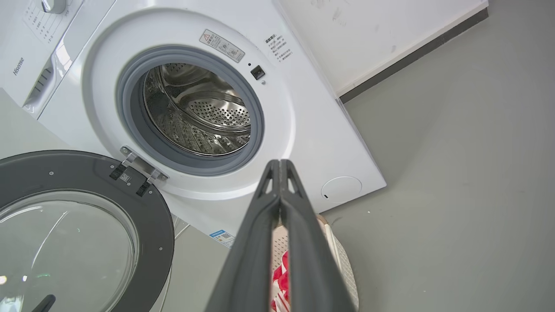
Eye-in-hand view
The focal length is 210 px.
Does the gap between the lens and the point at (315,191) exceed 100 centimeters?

No

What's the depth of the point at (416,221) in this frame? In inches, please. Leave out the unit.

20.4

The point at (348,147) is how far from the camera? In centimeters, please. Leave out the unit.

51.5

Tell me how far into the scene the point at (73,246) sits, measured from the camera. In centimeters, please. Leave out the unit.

44.4

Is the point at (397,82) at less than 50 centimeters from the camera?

No

